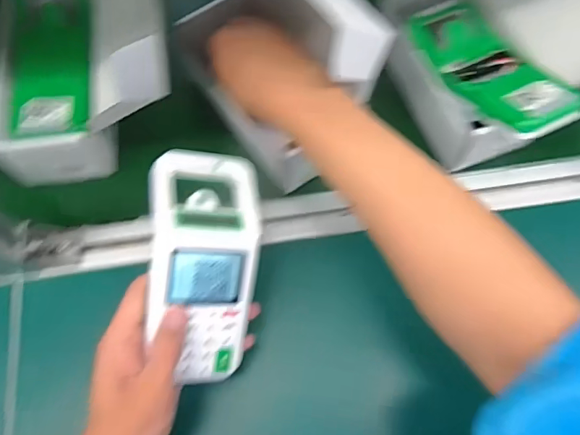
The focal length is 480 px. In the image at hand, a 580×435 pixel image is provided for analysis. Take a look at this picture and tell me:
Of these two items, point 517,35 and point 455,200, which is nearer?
point 455,200

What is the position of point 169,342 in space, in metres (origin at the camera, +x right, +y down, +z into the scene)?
(-0.082, 0.085, 0.326)

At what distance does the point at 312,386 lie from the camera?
51.1 centimetres

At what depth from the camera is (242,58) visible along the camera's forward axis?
393 millimetres

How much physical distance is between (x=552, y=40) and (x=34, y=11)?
490 mm

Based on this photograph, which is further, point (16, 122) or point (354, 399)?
point (354, 399)

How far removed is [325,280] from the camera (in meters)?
0.53

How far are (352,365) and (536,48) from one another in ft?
1.18

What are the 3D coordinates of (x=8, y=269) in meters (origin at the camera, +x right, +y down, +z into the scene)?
(-0.261, 0.048, 0.444)

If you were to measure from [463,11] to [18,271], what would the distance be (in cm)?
49.1

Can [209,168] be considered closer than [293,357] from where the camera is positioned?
Yes

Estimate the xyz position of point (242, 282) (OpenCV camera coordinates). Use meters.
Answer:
(-0.036, 0.049, 0.362)

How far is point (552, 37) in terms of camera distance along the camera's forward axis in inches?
16.78

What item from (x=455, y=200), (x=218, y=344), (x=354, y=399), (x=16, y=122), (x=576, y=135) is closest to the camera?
(x=455, y=200)

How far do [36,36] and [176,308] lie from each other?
31.5cm

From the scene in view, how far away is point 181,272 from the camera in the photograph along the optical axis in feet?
1.12

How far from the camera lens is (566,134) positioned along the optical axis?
574mm

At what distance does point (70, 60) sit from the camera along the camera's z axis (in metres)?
0.46

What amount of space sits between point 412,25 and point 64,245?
389 millimetres

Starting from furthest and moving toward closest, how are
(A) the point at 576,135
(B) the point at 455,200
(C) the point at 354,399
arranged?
1. (A) the point at 576,135
2. (C) the point at 354,399
3. (B) the point at 455,200

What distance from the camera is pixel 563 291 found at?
29.5cm

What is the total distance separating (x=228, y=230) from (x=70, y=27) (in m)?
0.29

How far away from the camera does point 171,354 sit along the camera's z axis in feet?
1.07
